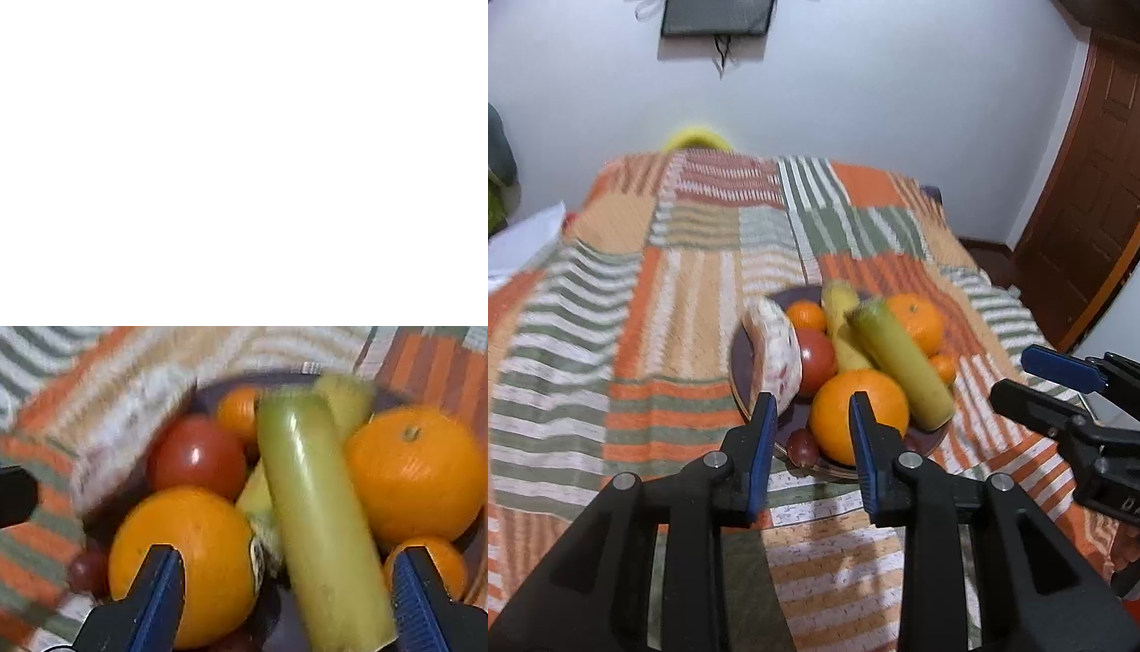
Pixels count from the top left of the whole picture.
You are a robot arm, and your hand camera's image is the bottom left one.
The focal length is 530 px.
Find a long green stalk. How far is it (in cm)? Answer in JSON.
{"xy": [320, 524], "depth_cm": 19.3}
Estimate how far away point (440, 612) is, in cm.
9.1
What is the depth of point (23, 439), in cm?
30.7
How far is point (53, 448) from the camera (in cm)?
29.9
